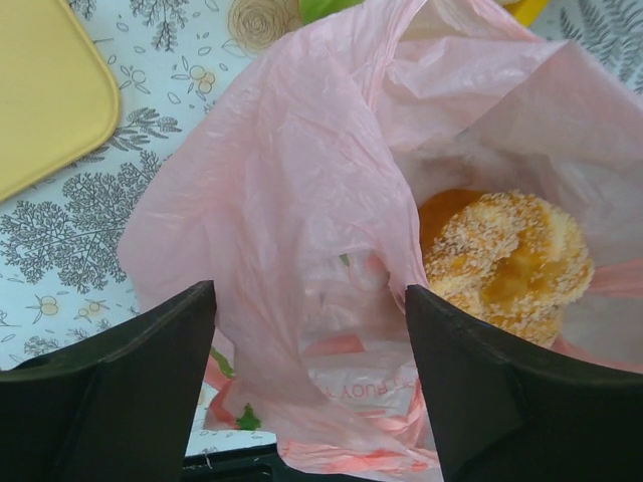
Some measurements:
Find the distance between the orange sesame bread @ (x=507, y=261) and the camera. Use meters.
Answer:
0.264 m
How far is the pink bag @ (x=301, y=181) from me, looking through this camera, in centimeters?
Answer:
13.7 cm
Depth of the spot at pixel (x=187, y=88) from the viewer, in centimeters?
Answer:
25.7 cm
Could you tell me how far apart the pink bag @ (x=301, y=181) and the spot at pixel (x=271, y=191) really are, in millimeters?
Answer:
13 mm
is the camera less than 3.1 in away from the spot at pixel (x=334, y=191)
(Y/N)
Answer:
N
